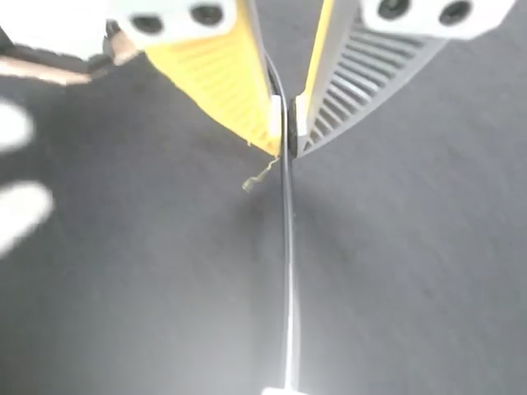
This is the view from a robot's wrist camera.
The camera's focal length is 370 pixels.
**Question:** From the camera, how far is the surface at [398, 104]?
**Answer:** 14.9 centimeters

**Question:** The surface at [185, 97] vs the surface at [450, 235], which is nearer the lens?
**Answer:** The surface at [450, 235]

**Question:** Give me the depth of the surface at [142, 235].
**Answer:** 12.7 centimeters

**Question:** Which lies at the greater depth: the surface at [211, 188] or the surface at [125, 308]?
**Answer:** The surface at [211, 188]

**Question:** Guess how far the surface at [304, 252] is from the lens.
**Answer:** 11.7 centimeters

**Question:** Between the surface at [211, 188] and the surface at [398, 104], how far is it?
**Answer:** 8.1 centimeters

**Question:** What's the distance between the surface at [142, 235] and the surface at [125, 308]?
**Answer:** 2.4 centimeters

